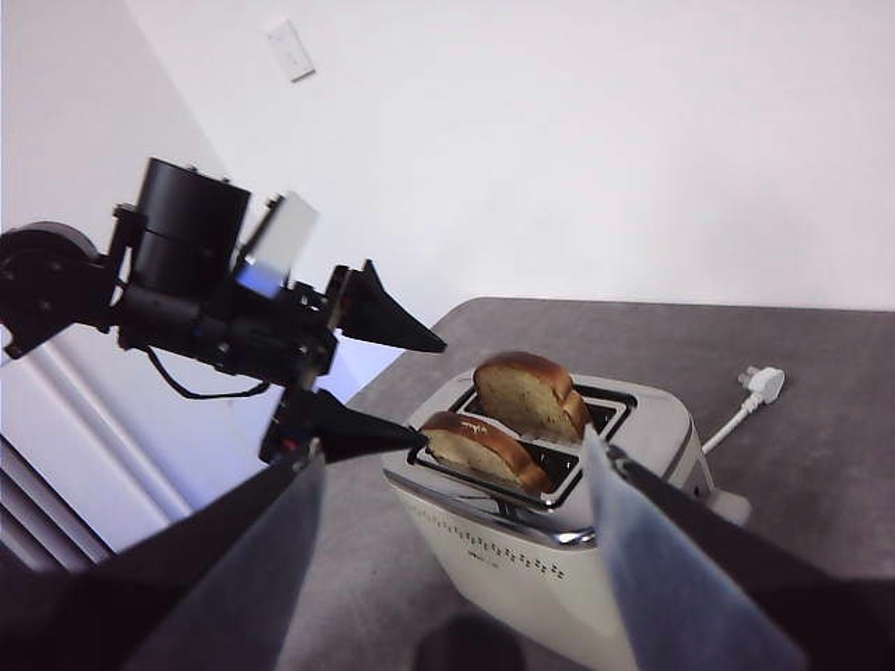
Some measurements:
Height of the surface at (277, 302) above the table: 37.0 cm.
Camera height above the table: 47.8 cm.
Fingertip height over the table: 40.0 cm.
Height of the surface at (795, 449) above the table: 0.0 cm.
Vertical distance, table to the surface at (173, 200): 45.0 cm.
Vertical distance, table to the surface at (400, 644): 0.0 cm.
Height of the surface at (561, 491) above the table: 18.4 cm.
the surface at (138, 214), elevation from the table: 45.1 cm.
